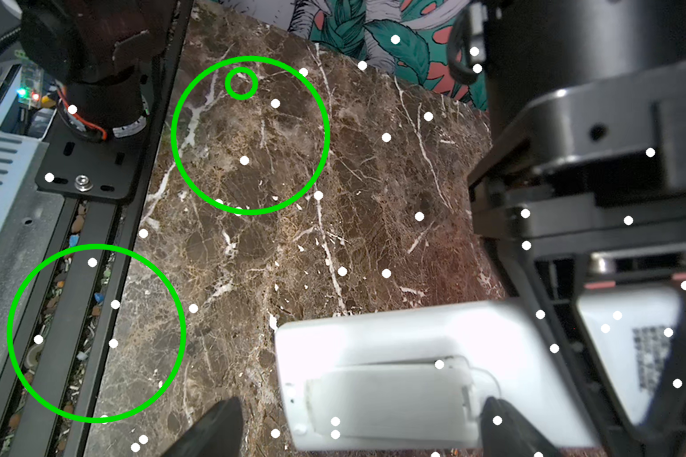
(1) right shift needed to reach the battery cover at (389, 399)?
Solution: Yes.
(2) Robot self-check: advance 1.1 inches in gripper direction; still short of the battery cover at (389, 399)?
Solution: No.
